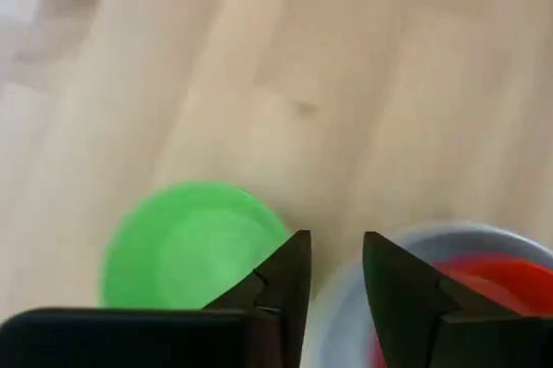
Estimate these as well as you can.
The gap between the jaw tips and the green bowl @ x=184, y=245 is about 16.5 centimetres.
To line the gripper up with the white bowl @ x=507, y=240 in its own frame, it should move 11.5 centimetres right and 4.5 centimetres down.
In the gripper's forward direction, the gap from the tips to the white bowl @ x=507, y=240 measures 8.4 centimetres.
